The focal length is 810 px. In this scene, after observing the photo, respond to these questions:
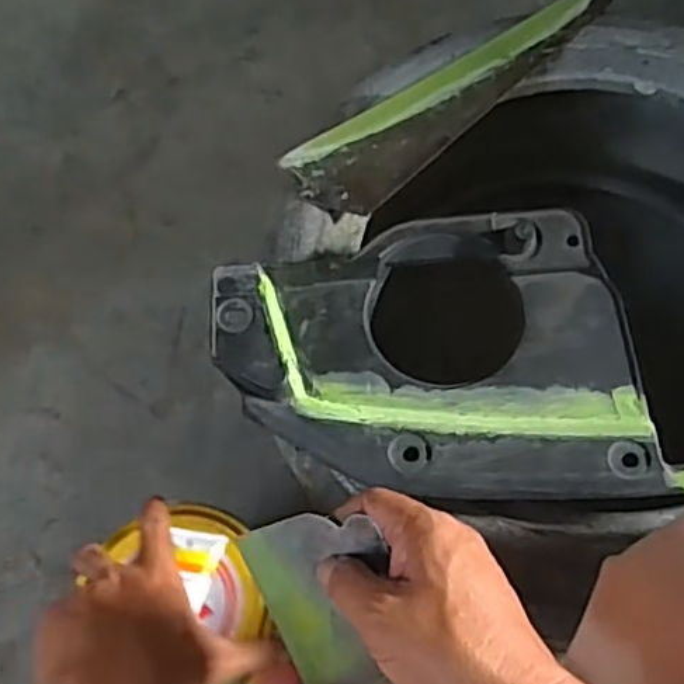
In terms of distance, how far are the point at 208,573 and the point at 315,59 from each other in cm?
68.9

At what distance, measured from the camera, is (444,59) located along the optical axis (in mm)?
729

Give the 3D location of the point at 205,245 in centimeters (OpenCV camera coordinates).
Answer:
(-14.6, -10.5, 91.8)

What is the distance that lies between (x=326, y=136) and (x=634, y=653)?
47.9cm

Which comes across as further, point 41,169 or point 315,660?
point 41,169

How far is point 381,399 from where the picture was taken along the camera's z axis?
59.7 cm

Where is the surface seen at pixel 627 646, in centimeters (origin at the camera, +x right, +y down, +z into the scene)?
(16.1, 17.3, 44.0)

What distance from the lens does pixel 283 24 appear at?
1081mm

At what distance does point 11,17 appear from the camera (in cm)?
108.4

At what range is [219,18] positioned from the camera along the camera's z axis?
43.00 inches

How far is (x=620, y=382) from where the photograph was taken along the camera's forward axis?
591mm

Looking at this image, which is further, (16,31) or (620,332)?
(16,31)

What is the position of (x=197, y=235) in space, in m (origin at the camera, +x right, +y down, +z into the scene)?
(-0.156, -0.116, 0.924)

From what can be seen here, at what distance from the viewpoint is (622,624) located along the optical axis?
447 millimetres

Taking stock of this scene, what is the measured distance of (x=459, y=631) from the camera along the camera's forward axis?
1.170 feet

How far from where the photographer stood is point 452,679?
1.161 ft

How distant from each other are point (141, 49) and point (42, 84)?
0.12m

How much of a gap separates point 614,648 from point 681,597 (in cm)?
5.3

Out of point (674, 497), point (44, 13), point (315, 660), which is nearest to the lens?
point (315, 660)

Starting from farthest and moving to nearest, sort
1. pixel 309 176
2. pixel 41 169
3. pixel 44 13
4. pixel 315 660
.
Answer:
pixel 44 13, pixel 41 169, pixel 309 176, pixel 315 660

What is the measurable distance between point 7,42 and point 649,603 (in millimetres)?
997

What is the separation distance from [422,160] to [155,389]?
0.37 m

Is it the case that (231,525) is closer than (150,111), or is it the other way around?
(231,525)
